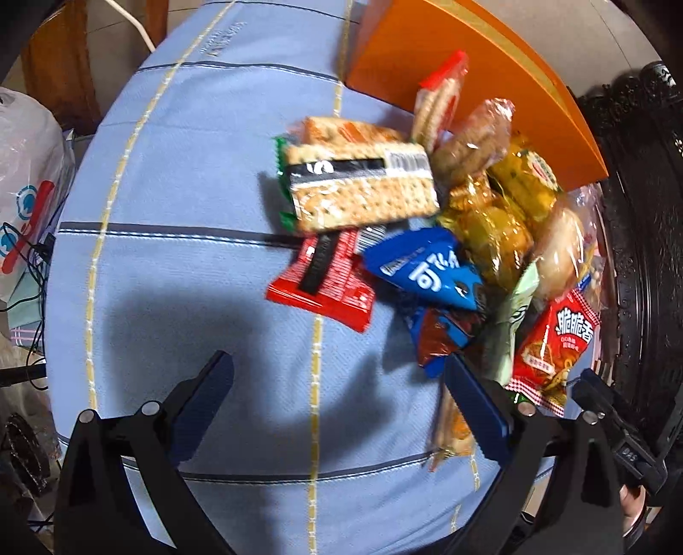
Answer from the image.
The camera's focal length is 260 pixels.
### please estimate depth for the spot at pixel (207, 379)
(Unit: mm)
About 87 millimetres.

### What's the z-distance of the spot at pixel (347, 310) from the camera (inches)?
About 7.3 inches.

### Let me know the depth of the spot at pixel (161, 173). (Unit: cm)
About 16.0 centimetres.

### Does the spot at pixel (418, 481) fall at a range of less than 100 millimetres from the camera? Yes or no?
No.

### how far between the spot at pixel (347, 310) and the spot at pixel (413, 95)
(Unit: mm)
About 228 millimetres.

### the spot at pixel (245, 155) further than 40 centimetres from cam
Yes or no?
No.

